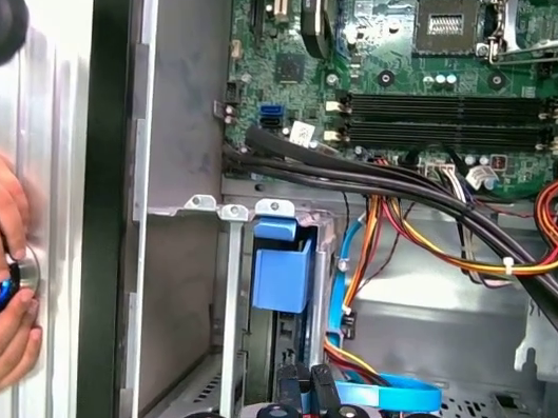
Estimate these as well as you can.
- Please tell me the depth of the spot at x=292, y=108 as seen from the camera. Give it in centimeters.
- 31.8cm
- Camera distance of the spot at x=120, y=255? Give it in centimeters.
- 17.9cm
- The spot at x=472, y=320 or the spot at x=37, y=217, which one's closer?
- the spot at x=472, y=320
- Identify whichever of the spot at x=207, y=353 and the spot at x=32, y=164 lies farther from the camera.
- the spot at x=32, y=164
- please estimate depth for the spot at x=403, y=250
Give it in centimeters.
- 32.2cm
